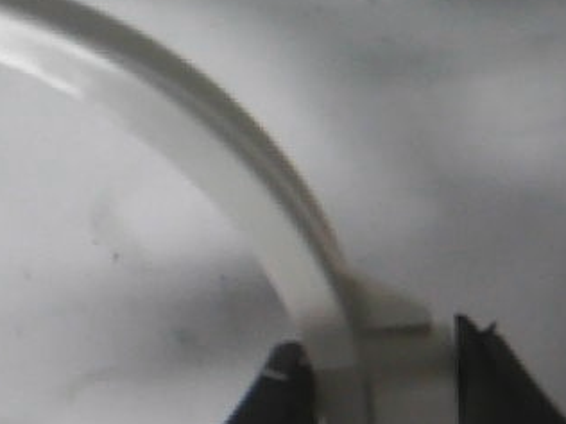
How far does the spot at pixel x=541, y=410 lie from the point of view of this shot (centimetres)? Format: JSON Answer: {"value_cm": 9.1}
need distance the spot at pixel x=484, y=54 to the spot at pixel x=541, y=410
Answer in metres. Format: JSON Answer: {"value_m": 0.086}
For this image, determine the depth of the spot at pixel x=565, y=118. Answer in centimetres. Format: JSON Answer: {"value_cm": 16.1}
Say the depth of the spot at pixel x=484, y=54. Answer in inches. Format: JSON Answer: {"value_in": 6.3}
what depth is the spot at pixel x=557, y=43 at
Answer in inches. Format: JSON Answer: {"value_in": 6.2}
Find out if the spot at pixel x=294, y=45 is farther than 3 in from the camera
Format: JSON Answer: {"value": true}
